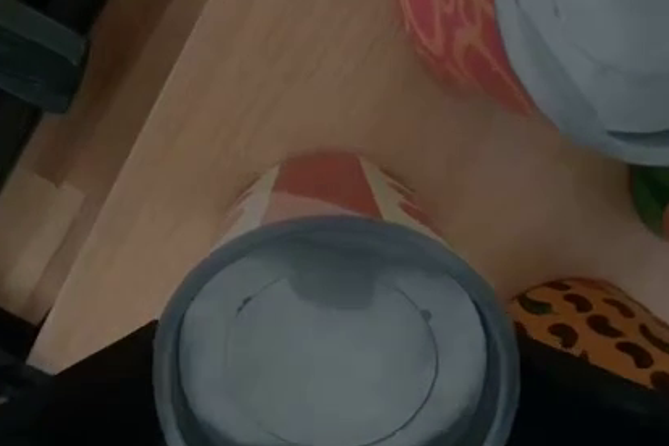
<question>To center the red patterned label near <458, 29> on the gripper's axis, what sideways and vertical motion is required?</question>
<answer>2.1 cm to the right / 6.3 cm up</answer>
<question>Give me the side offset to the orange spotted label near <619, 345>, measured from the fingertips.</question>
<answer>7.0 cm to the right</answer>
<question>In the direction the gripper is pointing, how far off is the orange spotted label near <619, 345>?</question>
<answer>approximately 1.6 cm</answer>
